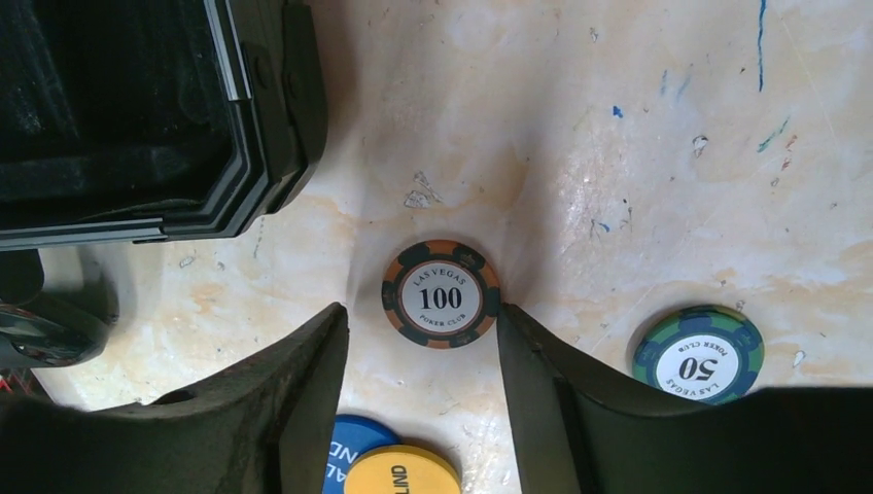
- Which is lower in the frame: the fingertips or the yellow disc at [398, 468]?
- The yellow disc at [398, 468].
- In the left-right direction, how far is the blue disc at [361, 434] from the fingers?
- Left: 25 millimeters.
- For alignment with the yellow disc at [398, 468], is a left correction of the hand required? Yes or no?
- Yes.
